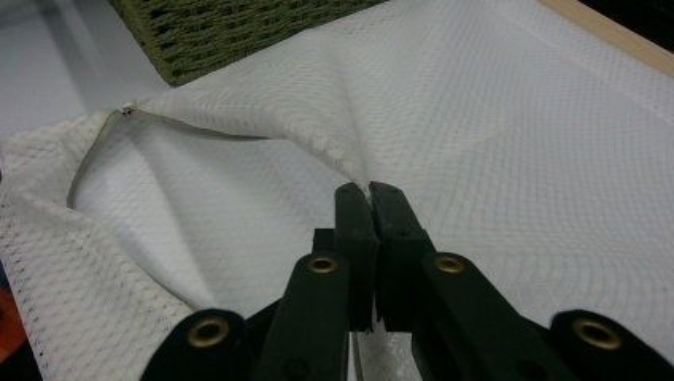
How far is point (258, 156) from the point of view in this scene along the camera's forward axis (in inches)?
9.25

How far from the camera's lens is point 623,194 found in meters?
0.234

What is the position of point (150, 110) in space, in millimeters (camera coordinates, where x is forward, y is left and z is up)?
(242, 131, 57)

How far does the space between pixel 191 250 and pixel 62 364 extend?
0.076 metres

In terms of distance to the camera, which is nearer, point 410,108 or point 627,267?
point 627,267

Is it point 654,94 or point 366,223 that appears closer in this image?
point 366,223

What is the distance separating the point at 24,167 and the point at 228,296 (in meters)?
0.164

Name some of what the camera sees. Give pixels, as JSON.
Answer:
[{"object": "mesh", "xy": [511, 143]}]

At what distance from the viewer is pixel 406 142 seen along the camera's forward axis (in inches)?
9.79

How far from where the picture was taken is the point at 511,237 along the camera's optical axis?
212 mm

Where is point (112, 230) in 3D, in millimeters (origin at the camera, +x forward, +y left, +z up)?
(204, 133, -24)

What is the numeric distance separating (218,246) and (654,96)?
364 mm

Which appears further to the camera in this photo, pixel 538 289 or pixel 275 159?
pixel 275 159

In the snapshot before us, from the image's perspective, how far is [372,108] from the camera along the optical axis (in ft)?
0.867

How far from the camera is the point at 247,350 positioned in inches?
2.38

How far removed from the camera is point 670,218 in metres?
0.225

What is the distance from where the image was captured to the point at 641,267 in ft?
0.671

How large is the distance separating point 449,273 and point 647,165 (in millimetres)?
273
